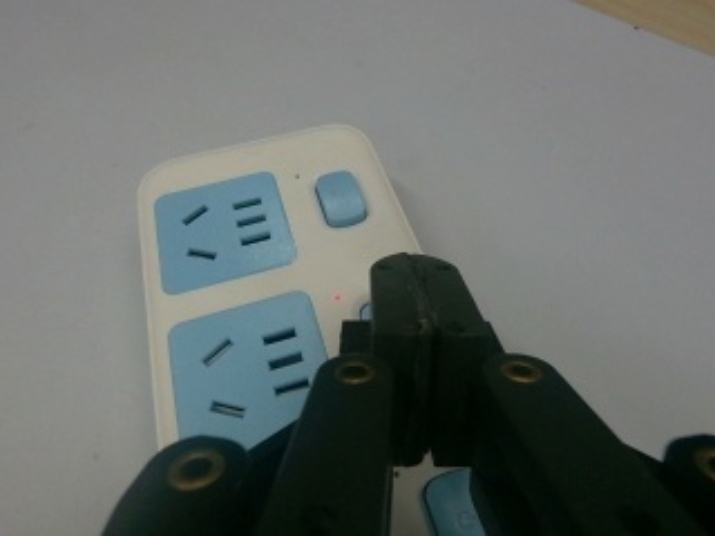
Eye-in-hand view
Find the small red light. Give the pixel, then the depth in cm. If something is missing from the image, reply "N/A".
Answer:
column 338, row 298, 11.8 cm
